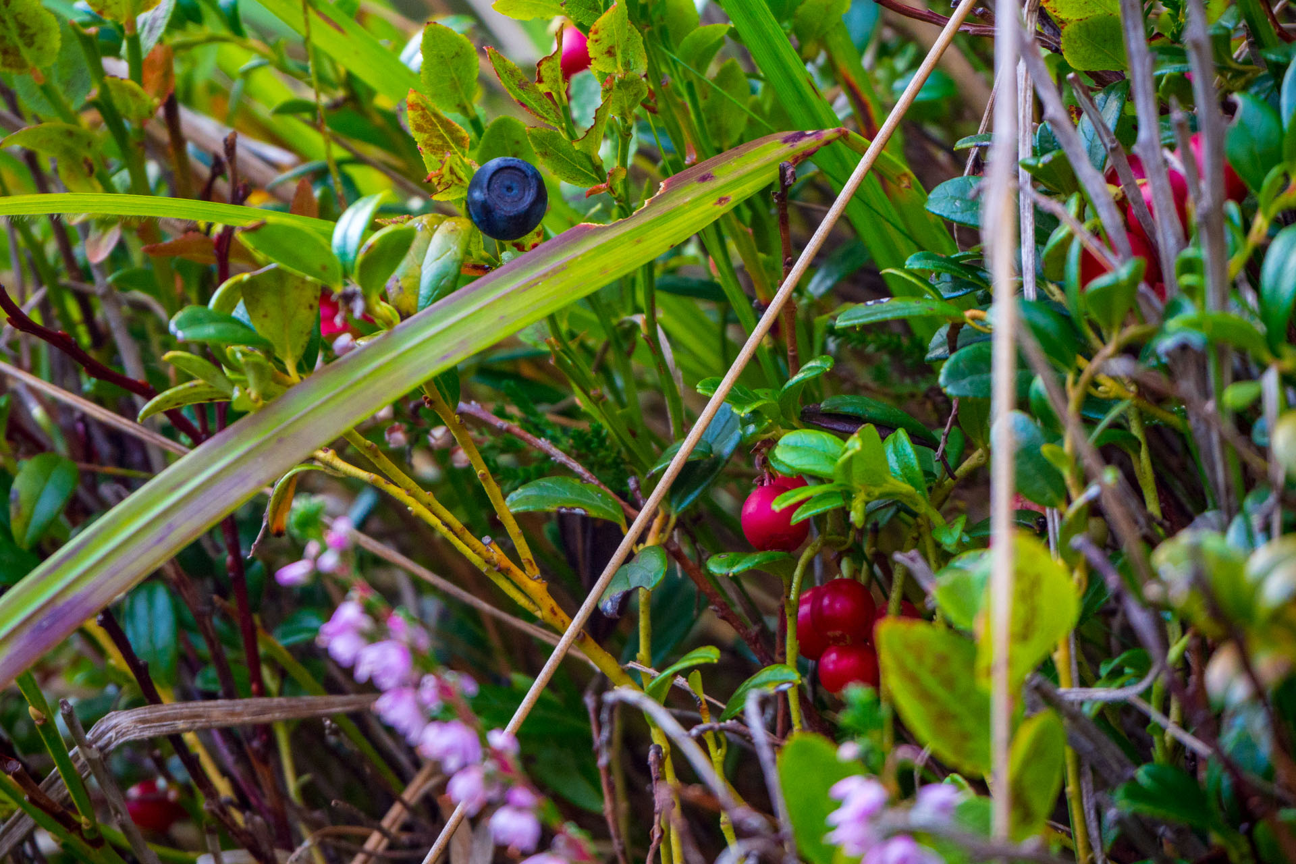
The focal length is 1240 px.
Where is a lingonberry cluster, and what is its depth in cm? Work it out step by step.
Location: (1180, 212)
Endpoints: (1087, 284), (1225, 163)
Size in the image = √((1225 - 1087)² + (284 - 163)²) = 184 px
Actual size ≈ 1.9 cm
Distance from the camera = focal length × actual size / size in the image = 1240 × 1.9 / 184 = 12.8 cm
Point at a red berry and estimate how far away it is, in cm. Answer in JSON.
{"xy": [1139, 252], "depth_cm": 12.8}
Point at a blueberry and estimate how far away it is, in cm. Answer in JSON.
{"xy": [507, 198], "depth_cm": 14.2}
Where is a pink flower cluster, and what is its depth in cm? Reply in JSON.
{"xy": [319, 556], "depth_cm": 10.9}
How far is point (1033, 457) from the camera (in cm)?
11.2
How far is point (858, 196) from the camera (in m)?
0.16
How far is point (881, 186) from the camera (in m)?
0.17
